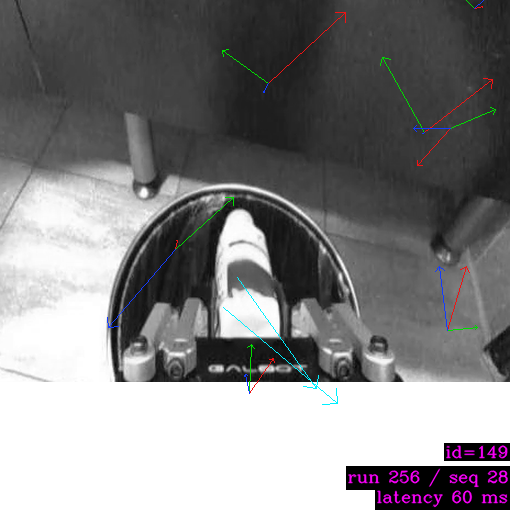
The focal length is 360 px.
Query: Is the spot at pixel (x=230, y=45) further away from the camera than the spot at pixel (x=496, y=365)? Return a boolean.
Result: false
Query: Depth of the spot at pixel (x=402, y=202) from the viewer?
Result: 762 mm or so.
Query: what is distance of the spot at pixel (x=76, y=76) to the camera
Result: Roughly 495 mm.
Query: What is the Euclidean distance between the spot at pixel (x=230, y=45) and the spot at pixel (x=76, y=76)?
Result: Straight line: 235 mm.
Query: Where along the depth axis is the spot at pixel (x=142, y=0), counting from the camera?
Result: 417 mm or so.
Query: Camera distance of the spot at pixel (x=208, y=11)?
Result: Somewhere near 416 mm.
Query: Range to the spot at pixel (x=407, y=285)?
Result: I'd say 668 mm.
